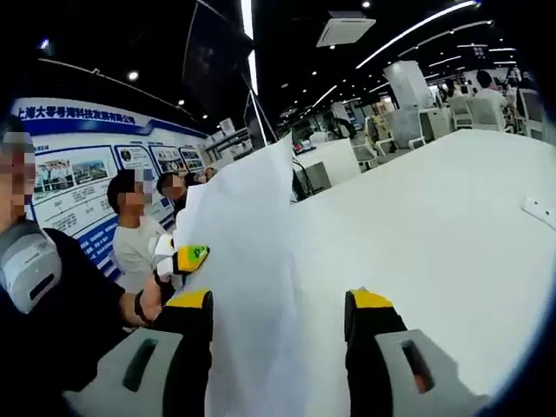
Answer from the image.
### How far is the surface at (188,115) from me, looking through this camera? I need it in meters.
3.80m.

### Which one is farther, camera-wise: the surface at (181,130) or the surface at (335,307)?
The surface at (181,130).

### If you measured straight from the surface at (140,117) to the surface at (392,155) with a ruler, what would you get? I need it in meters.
3.64m.

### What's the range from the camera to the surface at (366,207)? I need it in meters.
0.32m.

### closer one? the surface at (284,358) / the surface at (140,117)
The surface at (284,358).

